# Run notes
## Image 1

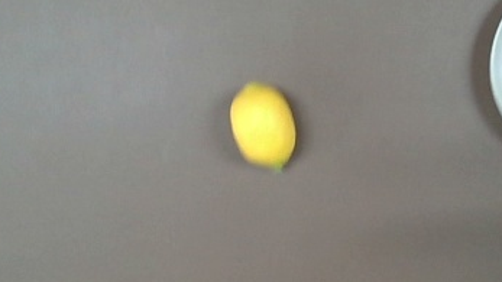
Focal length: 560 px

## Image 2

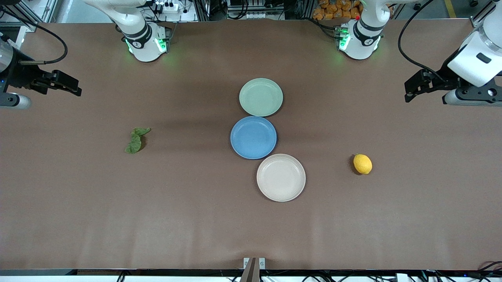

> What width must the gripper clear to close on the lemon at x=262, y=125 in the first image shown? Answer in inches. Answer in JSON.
{"answer_in": 2.5}
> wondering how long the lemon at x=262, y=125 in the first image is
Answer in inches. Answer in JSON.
{"answer_in": 3.5}
